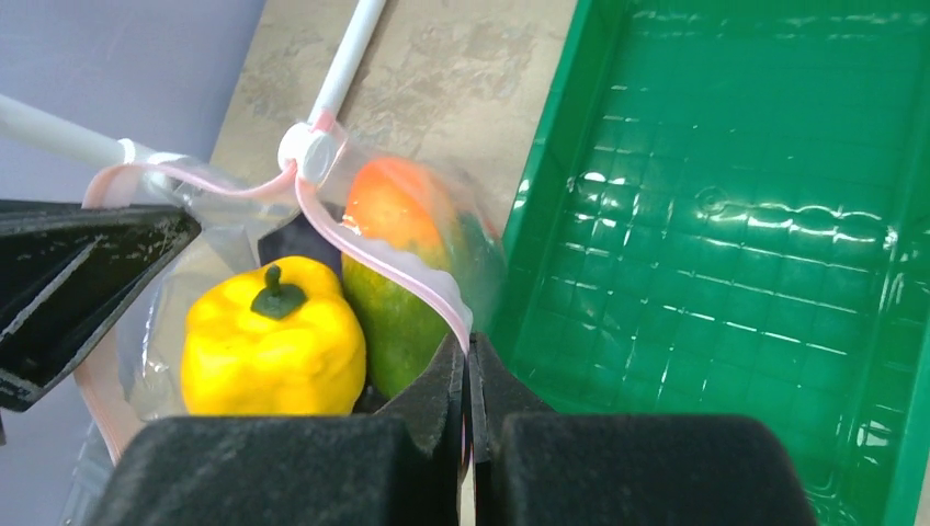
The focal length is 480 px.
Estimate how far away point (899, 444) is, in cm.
23.0
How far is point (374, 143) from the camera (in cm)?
48.6
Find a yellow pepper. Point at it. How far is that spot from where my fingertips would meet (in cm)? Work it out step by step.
Where the fingertips would meet: at (467, 354), depth ≈ 14.8 cm
Yellow pepper: at (272, 358), depth ≈ 17.2 cm
Forward = object depth - fingertip depth = 17.2 - 14.8 = 2.4 cm
Right of the fingertips ≈ -7.1 cm
Down from the fingertips ≈ 0.6 cm
Straight-line distance = sqrt(forward^2 + right^2 + down^2) = sqrt(2.4^2 + (-7.1)^2 + 0.6^2) = 7.5 cm
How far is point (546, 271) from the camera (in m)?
0.379
